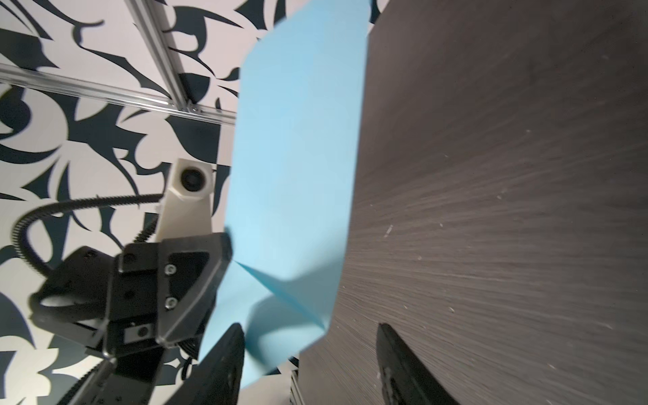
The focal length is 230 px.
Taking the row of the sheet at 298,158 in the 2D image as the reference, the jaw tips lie below it.
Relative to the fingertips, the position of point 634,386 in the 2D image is lower.
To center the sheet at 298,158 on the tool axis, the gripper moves 0 centimeters to the left and 6 centimeters up.
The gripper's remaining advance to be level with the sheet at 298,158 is 2 centimeters.
